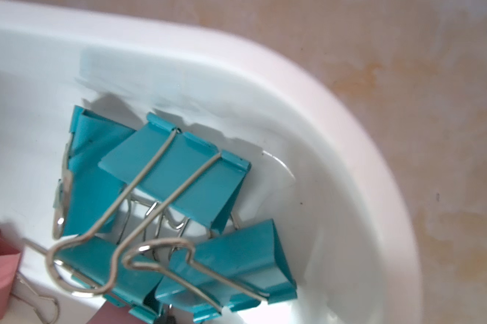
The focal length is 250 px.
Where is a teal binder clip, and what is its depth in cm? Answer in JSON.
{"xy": [87, 189], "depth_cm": 11.9}
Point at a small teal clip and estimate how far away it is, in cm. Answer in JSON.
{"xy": [244, 254], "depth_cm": 10.7}
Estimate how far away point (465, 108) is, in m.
0.097
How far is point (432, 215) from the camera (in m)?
0.104
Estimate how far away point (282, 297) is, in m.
0.113
